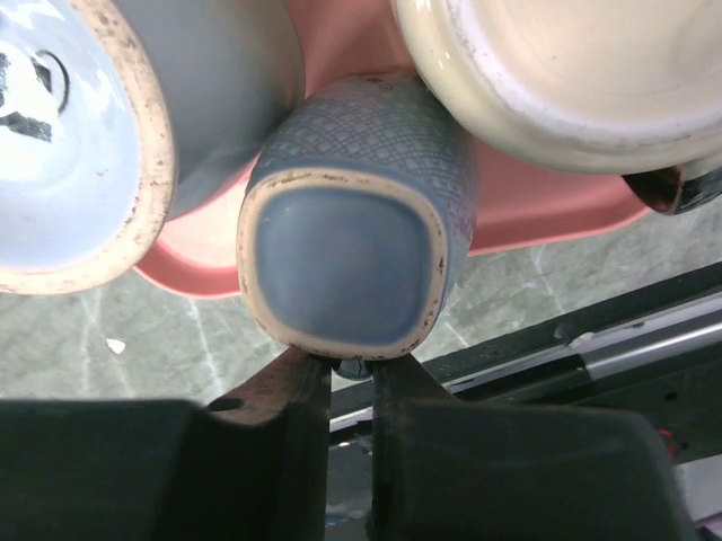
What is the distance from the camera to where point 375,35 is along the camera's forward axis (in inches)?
5.83

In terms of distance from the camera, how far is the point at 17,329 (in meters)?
0.221

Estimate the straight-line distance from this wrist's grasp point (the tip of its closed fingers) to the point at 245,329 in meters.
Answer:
0.087

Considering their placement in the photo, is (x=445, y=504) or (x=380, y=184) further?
(x=380, y=184)

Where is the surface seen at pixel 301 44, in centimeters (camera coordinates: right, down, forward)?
(-2.3, -7.6, 15.0)

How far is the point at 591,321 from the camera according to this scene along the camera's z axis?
0.709 feet

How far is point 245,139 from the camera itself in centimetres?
10.7

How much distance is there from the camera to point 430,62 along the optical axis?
76mm

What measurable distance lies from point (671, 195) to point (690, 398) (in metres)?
0.160

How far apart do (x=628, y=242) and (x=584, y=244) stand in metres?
0.018

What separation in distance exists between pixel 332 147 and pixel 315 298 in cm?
3.2

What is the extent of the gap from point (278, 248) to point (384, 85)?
0.191 feet

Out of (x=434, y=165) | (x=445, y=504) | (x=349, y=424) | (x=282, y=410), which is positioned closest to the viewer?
(x=445, y=504)

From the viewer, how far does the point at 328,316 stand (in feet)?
0.313

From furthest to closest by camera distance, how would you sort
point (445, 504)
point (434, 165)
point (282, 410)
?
point (434, 165)
point (282, 410)
point (445, 504)

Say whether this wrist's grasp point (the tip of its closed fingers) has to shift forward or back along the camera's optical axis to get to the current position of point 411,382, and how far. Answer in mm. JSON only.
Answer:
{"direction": "back", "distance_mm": 63}

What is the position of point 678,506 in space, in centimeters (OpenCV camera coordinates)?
(2.0, 1.6, 2.9)

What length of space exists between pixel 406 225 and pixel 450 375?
163 mm

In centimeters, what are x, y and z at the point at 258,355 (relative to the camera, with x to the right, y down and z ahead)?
(-5.6, 4.4, 22.3)

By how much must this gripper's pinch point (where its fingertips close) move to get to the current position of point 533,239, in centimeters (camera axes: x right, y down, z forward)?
(6.9, -3.0, 2.3)

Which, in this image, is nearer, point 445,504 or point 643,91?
point 445,504

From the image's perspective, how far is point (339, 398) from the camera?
0.786ft

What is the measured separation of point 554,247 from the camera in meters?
0.188

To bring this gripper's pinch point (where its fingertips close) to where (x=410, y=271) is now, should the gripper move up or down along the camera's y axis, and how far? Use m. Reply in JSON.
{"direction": "up", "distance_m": 0.018}

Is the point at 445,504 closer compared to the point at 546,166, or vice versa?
the point at 445,504

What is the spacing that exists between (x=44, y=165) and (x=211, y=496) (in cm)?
6.8

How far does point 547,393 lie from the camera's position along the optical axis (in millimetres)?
226
